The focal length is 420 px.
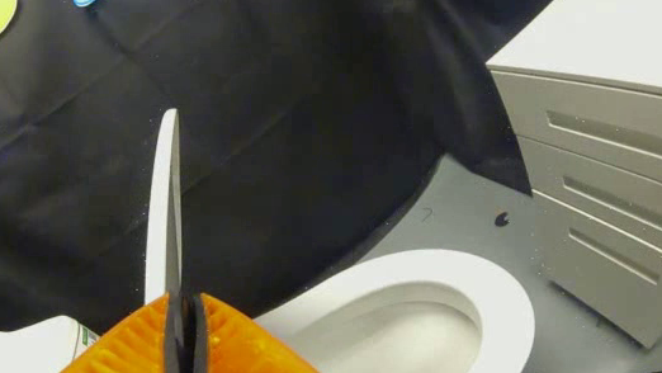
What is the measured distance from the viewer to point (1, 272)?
0.83m

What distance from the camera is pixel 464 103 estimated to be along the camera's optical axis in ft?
4.25

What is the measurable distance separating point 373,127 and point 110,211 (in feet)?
2.68

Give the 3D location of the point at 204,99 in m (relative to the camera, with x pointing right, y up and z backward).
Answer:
(-0.316, 0.252, -0.996)

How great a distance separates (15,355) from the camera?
413 mm

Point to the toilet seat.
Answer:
(505, 340)

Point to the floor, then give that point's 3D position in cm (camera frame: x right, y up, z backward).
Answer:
[473,204], at (46.6, -8.1, -129.6)

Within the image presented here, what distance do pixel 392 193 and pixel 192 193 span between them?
0.68 metres

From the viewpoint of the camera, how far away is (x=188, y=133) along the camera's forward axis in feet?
3.27

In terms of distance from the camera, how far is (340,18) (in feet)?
3.72

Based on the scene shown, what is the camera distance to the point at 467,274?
0.48 meters

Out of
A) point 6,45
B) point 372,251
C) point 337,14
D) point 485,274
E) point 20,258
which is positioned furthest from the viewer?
point 372,251

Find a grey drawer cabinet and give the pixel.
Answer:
(613,193)

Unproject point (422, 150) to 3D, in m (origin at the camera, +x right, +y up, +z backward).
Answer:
(0.325, 0.131, -1.432)

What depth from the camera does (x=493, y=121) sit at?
4.262 feet

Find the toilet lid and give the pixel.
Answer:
[164, 204]

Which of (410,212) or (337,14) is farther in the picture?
(410,212)

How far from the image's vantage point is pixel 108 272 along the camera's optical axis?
0.98m

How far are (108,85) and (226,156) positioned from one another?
1.224 ft

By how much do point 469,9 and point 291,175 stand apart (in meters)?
0.75

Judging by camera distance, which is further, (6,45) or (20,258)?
(20,258)
